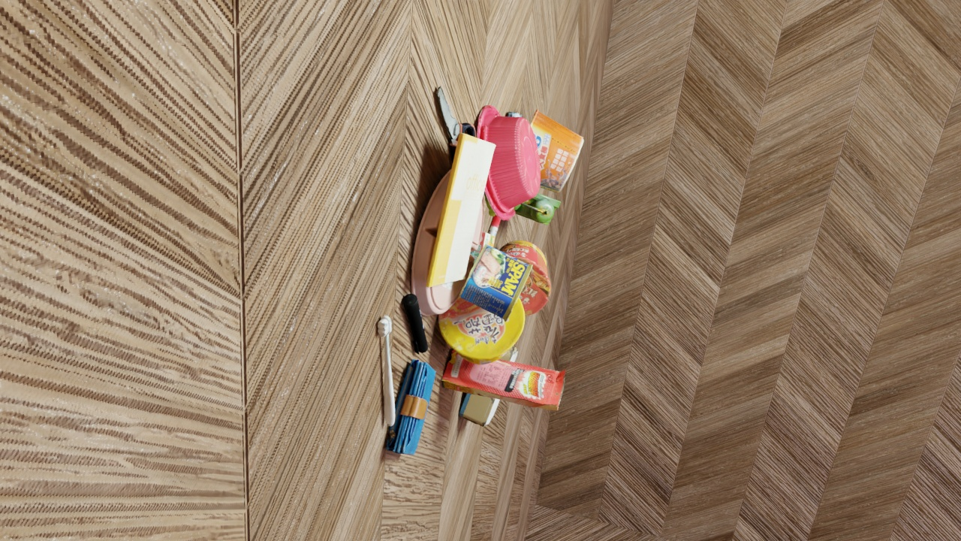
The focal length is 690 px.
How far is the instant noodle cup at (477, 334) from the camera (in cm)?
114.7
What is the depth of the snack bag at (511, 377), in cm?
121.8
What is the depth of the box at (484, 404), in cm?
141.1
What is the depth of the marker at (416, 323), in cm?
96.5
